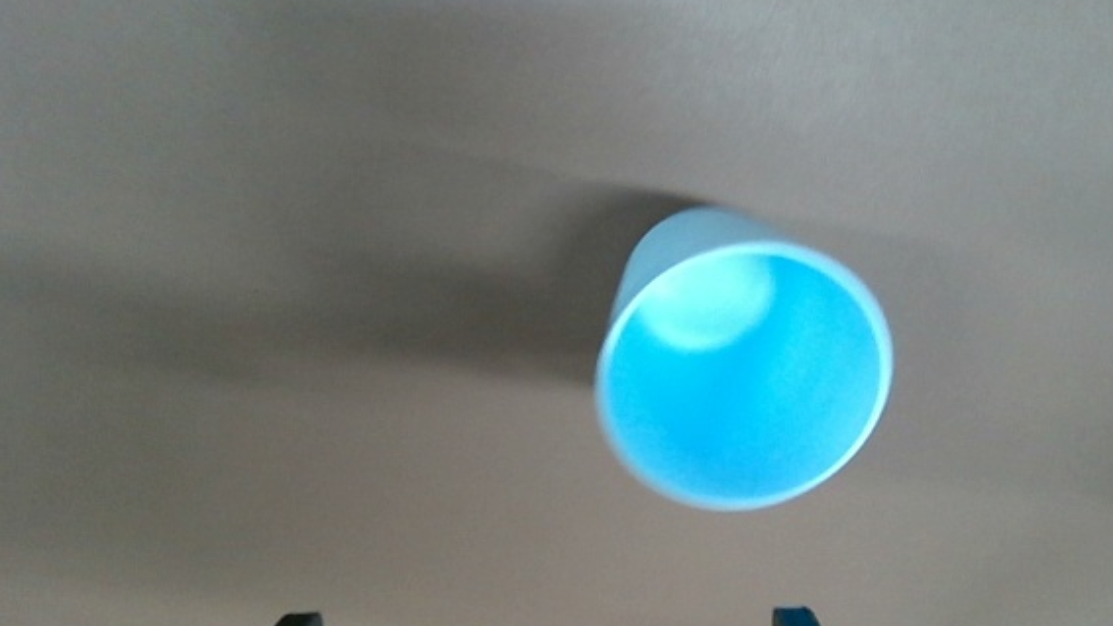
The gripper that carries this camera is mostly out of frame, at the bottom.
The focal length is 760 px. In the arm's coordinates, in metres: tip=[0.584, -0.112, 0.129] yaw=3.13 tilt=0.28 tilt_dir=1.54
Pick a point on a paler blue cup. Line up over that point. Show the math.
Paler blue cup: at (746, 354)
Where the gripper would land: (570, 365)
Gap right in the picture ≈ 0.063 m
Gap up in the picture ≈ 0.011 m
Picture right, in the arm's axes = (cos(yaw), sin(yaw)) = (cos(3.13), sin(3.13)) = (-1.000, 0.012)
Picture up, in the arm's axes = (-sin(yaw), cos(yaw)) = (-0.012, -1.000)
Move = gap right · picture right + gap up · picture up = 0.063 · (-1.000, 0.012) + 0.011 · (-0.012, -1.000) = (-0.063, -0.010) m
Target = tip + move = (0.584, -0.112) + (-0.063, -0.010) = (0.521, -0.122) m
Length of the move = √((-0.063)² + (-0.010)²) = 0.064 m
Lined up to begin with (within 0.02 m)? 0.064 ≥ 0.02, so no
